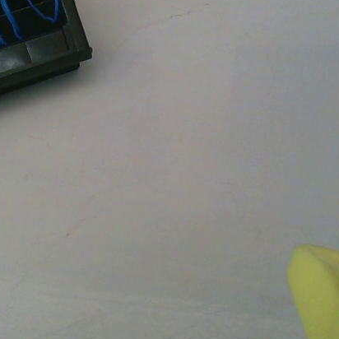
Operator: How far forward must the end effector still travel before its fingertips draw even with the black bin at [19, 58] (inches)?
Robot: About 6.8in along the axis.
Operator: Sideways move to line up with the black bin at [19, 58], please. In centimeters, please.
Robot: Roughly 8.0cm left for the black bin at [19, 58].
